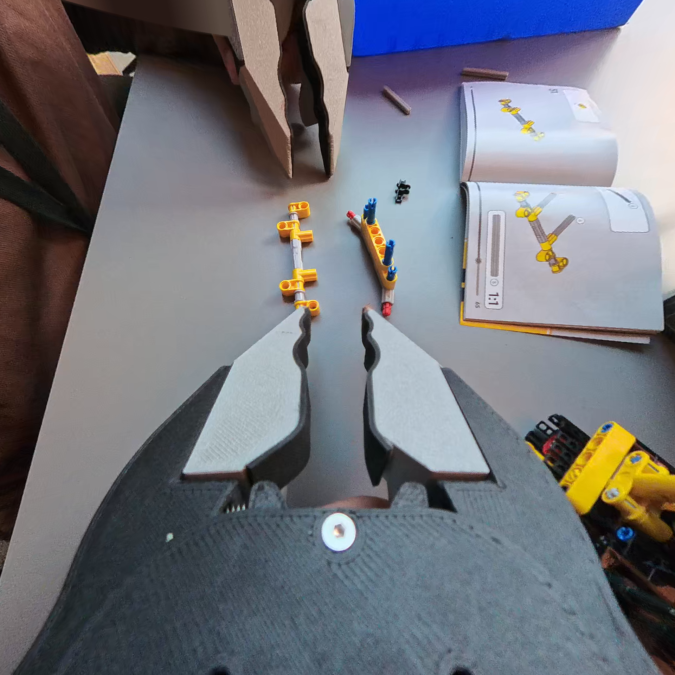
Prompt: Compute the depth of the surface at <388, 439> in camera coordinates. Measure in inches.
Response: 2.8 in

Prompt: Which one is more in the foreground, the surface at <522, 71> or the yellow-and-black model at pixel <602, 482>?
Response: The yellow-and-black model at pixel <602, 482>

Prompt: What's the distance between the surface at <653, 150> and the yellow-and-black model at pixel <602, 482>? Measure in inches.
Response: 10.5 in

Prompt: Depth of the surface at <494, 39> from the viewer? Measure in inches.
Response: 10.9 in

Prompt: what depth is the surface at <653, 150> at
Measure in inches.
Response: 8.5 in

Prompt: The surface at <467, 92> to the surface at <203, 203>, how far? Measure in inches.
Response: 9.3 in

